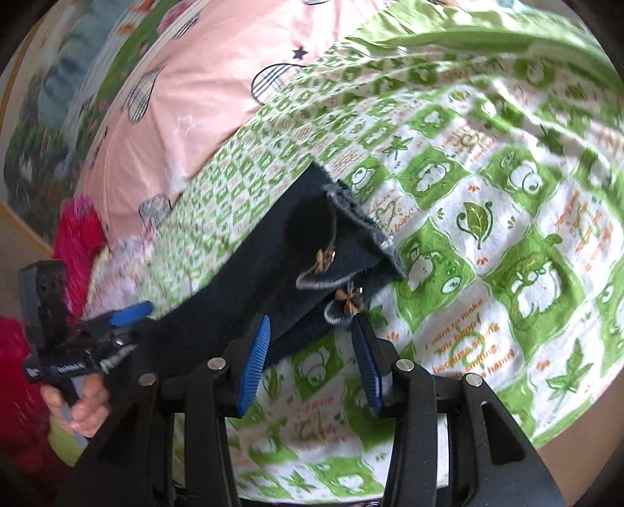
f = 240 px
From the camera, how far is the spot at pixel <259, 225>?
=> Approx. 0.188 meters.
Relative to the camera, is the pink quilt located at <187, 98> nearer than the spot at pixel <339, 364>? Write 1 for yes and 0 for no.
=> 0
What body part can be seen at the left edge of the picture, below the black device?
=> A person's hand
Give the depth of the spot at pixel <412, 308> relative to the camera.
=> Approx. 0.101 meters.
Which has the larger depth value, the spot at pixel <266, 431> or the spot at pixel <381, 259>?
=> The spot at pixel <266, 431>.
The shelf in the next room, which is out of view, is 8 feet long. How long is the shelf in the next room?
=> 8 feet
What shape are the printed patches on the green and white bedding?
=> They are roughly square or diamond-shaped, like a checkerboard.
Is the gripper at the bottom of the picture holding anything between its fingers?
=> No, nothing between them
